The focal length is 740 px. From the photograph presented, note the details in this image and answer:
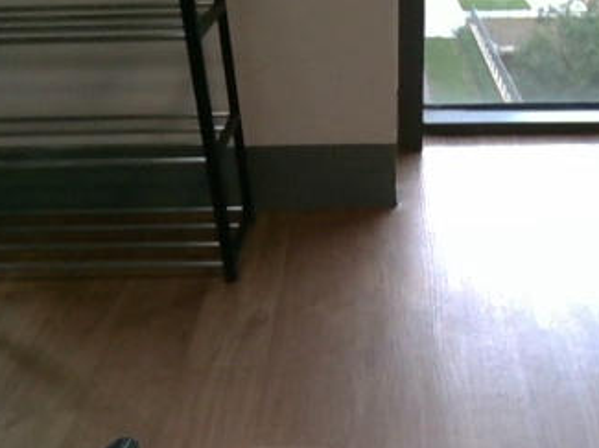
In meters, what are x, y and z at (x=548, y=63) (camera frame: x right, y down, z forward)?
(0.556, -0.359, 1.627)

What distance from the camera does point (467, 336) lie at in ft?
3.063

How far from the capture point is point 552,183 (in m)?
1.338

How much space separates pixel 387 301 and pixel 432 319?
0.078 meters

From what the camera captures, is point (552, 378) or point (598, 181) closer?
point (552, 378)

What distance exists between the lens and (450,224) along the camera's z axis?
122.4 centimetres

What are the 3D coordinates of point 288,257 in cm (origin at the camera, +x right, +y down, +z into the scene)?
(-1.5, 5.3, 116.7)

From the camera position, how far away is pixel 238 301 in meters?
1.059

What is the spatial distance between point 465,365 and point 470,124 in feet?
2.681

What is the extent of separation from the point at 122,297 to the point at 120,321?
0.222 feet

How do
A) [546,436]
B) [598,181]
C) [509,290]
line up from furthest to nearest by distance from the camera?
[598,181]
[509,290]
[546,436]

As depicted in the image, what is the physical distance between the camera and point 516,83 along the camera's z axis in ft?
5.415

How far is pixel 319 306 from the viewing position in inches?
40.42

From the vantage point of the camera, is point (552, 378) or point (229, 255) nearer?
point (552, 378)

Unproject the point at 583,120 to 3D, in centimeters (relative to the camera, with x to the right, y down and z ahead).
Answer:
(61.9, -22.7, 157.0)

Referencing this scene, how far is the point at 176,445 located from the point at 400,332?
0.324m

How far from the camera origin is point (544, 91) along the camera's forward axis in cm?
165.3

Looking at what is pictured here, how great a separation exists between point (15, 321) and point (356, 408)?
0.508 meters

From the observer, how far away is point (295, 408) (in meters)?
0.841

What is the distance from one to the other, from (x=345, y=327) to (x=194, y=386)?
215mm

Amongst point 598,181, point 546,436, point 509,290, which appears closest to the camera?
point 546,436

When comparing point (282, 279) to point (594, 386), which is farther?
point (282, 279)

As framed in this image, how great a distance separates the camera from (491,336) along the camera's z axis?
92.9 cm
